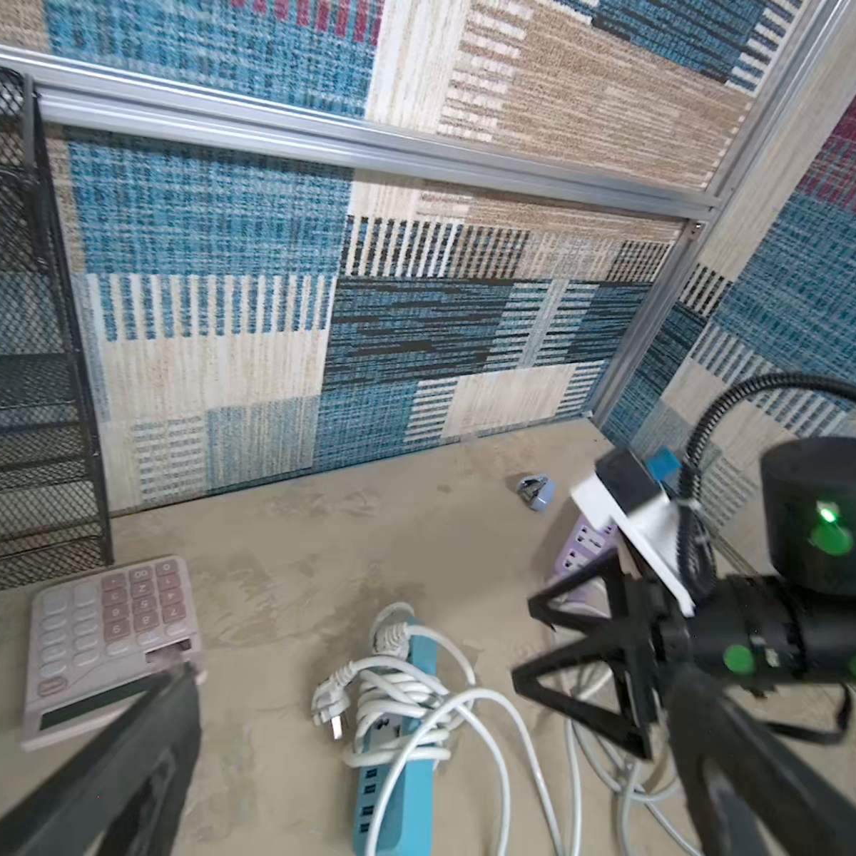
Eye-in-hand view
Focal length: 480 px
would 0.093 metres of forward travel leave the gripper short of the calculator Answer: Yes
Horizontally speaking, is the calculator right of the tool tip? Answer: No
